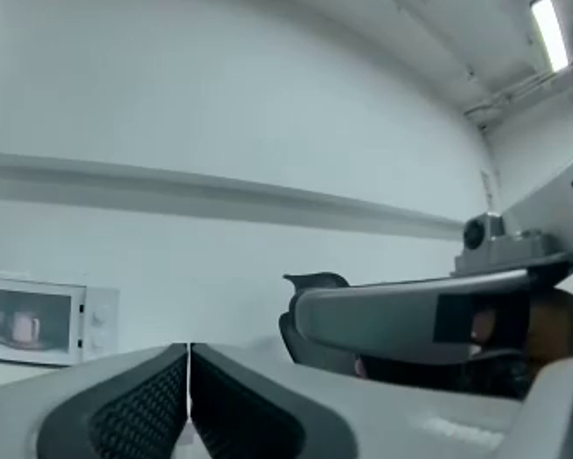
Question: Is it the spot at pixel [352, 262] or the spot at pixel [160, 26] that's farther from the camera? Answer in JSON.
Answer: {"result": "spot at pixel [352, 262]"}

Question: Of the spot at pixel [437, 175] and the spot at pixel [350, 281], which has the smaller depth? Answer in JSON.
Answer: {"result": "spot at pixel [350, 281]"}

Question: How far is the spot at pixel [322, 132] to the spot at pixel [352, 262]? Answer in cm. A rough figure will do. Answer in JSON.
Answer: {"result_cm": 80}

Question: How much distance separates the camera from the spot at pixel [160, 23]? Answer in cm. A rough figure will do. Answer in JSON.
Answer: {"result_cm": 103}

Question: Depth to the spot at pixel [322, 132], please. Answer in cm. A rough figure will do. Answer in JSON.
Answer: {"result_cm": 153}

